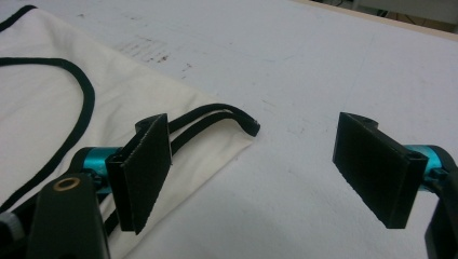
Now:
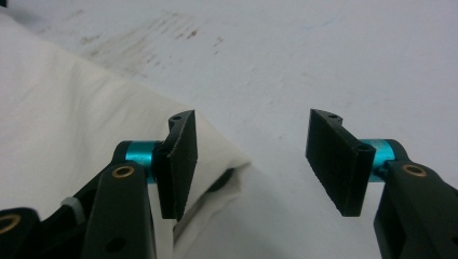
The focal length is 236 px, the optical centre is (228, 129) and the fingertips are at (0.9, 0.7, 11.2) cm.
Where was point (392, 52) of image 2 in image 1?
[343, 86]
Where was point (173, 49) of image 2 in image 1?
[143, 70]
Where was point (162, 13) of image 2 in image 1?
[136, 38]
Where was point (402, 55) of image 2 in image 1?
[351, 89]
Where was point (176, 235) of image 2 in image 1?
[131, 249]
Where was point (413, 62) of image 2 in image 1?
[360, 95]
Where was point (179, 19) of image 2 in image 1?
[152, 45]
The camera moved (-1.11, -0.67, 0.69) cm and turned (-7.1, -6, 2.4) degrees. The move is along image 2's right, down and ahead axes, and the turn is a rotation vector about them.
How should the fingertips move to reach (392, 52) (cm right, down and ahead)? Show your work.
Match in image 1: (343, 86)
Lens distortion: small, but the point shifts too little to triangulate reliably
Depth by eye ≈ 20.9 cm
Right of the camera ≈ 14.7 cm
Down from the camera ≈ -6.9 cm
Offset = (right, down, depth) - fingertips = (14.7, -6.9, 20.9) - (0.9, 0.7, 11.2) = (13.8, -7.6, 9.7) cm
Between the fingers? no
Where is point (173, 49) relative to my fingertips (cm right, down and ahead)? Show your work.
Match in image 1: (143, 70)
Lens distortion: small
Corrected for the turn = (143, 70) rotated by (7.1, 6, -2.4) degrees = (164, 43)
Shift in x = 164 - 173 = -9 px, too small to triangulate
Depth by eye ≈ 23.4 cm
Right of the camera = (x - centre x) * depth / focal length = (173 - 228) * 23.4 / 236 = -5.5 cm
Down from the camera = (y - centre y) * depth / focal length = (49 - 129) * 23.4 / 236 = -7.9 cm
Offset = (right, down, depth) - fingertips = (-5.5, -7.9, 23.4) - (0.9, 0.7, 11.2) = (-6.4, -8.6, 12.2) cm
Between the fingers? no
